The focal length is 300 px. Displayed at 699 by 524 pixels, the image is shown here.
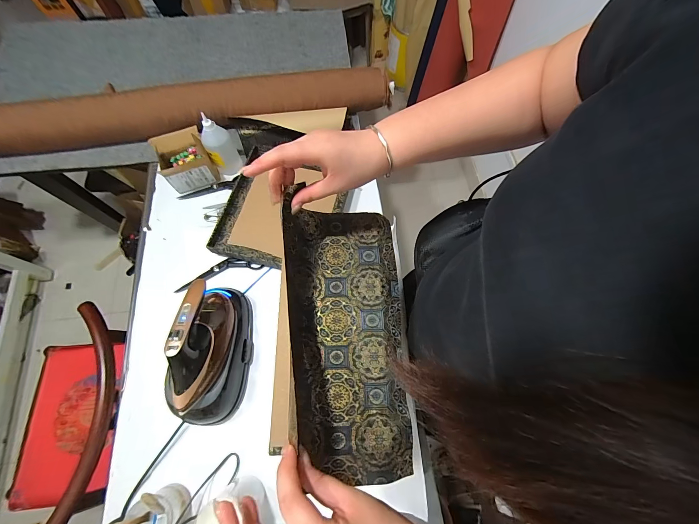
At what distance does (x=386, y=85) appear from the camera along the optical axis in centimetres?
95.2

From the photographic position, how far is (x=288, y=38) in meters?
1.12

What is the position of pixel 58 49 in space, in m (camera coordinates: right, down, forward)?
(-1.080, -0.786, 1.101)

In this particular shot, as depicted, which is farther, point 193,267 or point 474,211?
point 193,267

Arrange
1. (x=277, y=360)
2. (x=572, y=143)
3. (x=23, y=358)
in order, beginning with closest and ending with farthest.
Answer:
1. (x=572, y=143)
2. (x=277, y=360)
3. (x=23, y=358)

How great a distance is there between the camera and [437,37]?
5.414 feet

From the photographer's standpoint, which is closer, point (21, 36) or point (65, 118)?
point (65, 118)

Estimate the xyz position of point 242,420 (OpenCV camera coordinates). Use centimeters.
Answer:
(-24.8, 36.8, 68.9)

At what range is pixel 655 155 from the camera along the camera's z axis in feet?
0.52

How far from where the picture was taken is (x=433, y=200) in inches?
31.97

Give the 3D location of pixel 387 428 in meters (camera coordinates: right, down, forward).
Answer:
(0.046, 0.202, 0.359)

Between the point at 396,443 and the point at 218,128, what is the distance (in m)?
0.84

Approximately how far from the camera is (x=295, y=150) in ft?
1.06

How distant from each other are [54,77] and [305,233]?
1.29 meters

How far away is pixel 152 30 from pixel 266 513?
157.1 cm

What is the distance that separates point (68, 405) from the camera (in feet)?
2.99

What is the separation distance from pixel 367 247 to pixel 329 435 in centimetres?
25.2

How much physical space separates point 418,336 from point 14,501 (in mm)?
1238

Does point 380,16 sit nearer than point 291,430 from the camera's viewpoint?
No

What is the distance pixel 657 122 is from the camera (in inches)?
6.25

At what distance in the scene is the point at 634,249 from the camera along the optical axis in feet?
0.52

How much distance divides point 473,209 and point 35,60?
1580 mm

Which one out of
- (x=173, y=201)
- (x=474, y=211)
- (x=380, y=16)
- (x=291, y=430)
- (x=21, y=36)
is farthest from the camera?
(x=380, y=16)
